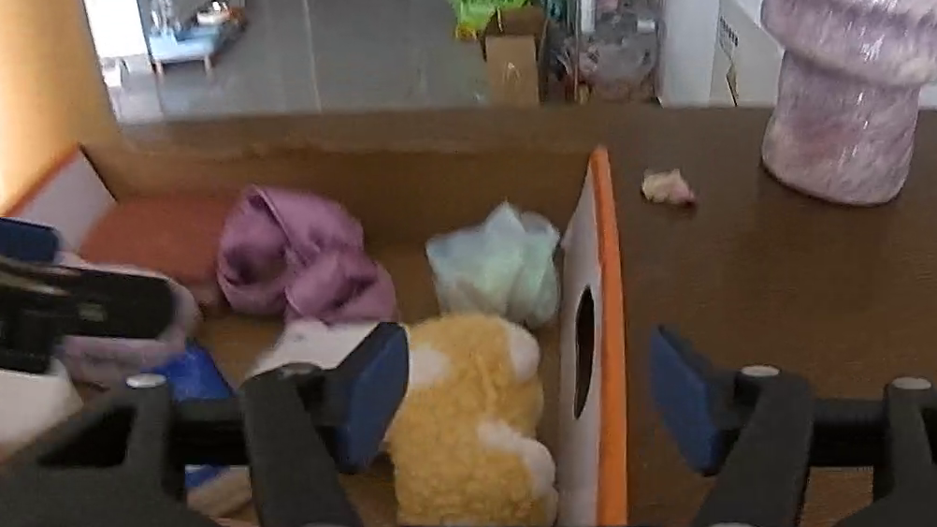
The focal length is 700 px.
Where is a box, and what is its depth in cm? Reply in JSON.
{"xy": [516, 33], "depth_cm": 217.3}
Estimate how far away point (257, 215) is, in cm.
34.2
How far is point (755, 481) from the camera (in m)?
0.07
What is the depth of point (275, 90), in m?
2.48
